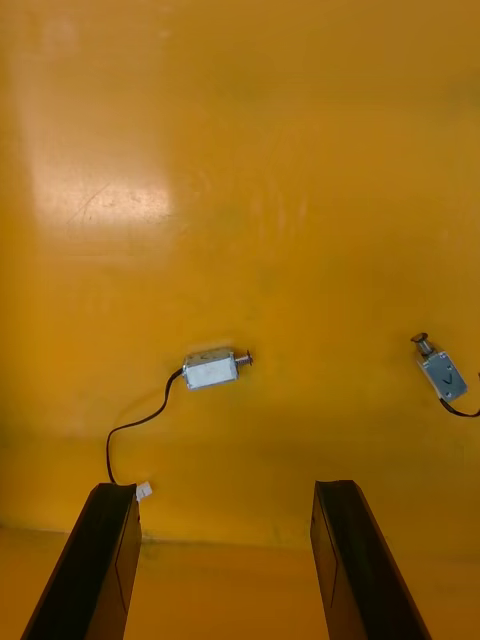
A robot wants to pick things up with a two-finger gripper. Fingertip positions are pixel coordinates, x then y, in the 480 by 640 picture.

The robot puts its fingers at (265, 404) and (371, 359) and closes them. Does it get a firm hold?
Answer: No

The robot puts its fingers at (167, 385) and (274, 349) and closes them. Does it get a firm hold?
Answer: Yes

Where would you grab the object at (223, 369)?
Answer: [[213, 325], [226, 402]]

